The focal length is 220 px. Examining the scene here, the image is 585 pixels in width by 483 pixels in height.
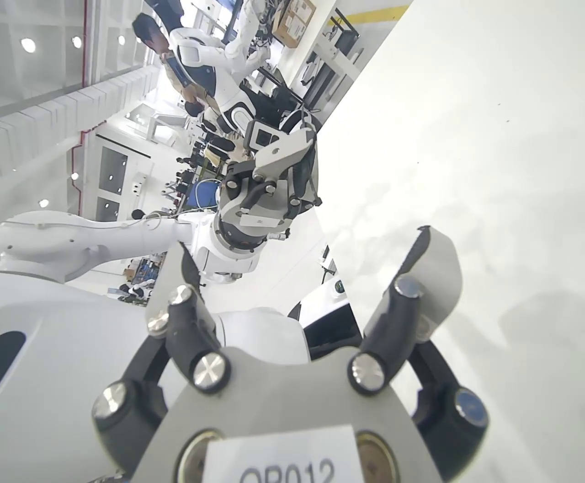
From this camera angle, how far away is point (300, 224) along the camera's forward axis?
1864 mm

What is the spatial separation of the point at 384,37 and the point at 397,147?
193.5 cm

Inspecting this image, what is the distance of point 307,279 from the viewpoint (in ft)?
5.033

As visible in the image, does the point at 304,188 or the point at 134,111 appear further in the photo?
the point at 134,111

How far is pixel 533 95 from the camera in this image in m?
0.201

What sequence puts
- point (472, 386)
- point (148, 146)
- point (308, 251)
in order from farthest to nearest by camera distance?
point (148, 146), point (308, 251), point (472, 386)

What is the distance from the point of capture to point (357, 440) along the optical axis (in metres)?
0.047

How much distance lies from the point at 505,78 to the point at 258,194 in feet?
0.994

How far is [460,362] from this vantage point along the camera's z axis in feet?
0.608

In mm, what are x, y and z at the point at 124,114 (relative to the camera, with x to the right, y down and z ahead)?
(-3812, -2623, 4480)

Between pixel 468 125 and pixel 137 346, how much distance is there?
0.557 meters

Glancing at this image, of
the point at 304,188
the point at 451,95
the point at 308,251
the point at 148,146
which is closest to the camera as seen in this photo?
the point at 304,188

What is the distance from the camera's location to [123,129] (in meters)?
4.430

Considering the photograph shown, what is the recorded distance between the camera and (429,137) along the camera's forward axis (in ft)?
0.922

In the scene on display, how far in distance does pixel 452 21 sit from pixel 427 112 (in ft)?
0.502

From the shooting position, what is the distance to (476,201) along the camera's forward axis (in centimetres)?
21.5

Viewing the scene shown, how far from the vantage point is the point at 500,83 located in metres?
0.228

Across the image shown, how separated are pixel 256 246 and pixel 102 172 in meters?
6.124

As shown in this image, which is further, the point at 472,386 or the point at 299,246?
the point at 299,246

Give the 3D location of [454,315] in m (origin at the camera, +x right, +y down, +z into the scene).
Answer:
(0.154, 0.080, 0.200)

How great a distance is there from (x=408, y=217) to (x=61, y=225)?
2.028ft

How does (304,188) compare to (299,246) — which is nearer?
(304,188)

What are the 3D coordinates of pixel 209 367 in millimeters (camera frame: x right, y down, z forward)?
(-24, 38, 57)
